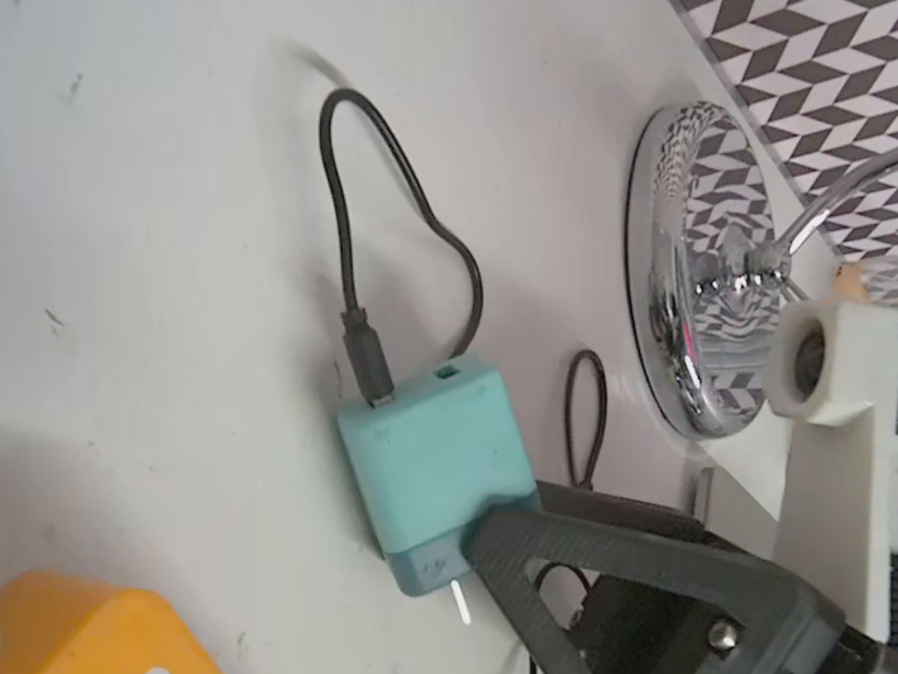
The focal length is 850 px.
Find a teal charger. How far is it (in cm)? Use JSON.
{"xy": [433, 444], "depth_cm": 21.5}
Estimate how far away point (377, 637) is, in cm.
23.7
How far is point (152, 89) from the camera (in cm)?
18.6
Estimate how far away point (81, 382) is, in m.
0.169
